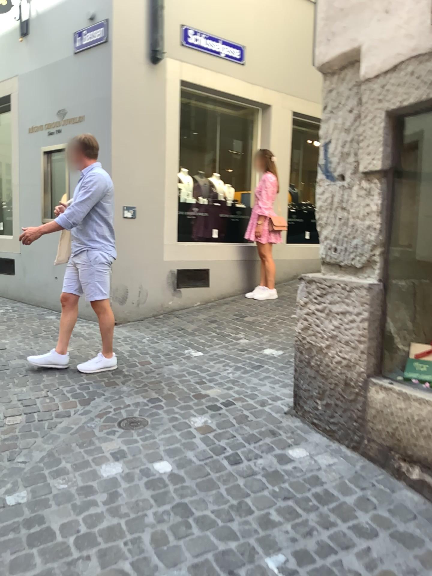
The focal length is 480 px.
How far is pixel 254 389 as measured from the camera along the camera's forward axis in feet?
10.5

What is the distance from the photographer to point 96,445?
2.49 metres

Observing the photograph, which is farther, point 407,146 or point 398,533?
point 407,146

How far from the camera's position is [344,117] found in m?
2.45

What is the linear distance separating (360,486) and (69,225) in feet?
8.00

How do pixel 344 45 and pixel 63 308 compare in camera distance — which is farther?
pixel 63 308

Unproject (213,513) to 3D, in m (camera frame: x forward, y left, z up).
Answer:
(1.96, 0.01, -0.93)

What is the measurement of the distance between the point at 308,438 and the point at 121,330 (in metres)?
2.63

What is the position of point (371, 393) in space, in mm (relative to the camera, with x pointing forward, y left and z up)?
(2314, -746, -520)

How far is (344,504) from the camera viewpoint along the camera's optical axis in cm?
204

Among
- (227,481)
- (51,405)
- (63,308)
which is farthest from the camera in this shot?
(63,308)

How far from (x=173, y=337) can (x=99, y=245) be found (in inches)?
54.5

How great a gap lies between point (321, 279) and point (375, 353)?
0.50 metres

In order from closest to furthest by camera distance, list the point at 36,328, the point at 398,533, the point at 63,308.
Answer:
the point at 398,533
the point at 63,308
the point at 36,328

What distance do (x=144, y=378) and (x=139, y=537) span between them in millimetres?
1703

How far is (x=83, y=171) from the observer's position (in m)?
3.32

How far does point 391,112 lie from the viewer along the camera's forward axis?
7.22 feet

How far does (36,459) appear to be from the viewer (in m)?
2.37

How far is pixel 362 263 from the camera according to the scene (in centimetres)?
241

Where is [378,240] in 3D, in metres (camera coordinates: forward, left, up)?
(2.33, -0.78, 0.22)

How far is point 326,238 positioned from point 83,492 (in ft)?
5.70

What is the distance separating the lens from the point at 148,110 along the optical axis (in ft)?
16.4

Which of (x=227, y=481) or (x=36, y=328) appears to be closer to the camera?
(x=227, y=481)
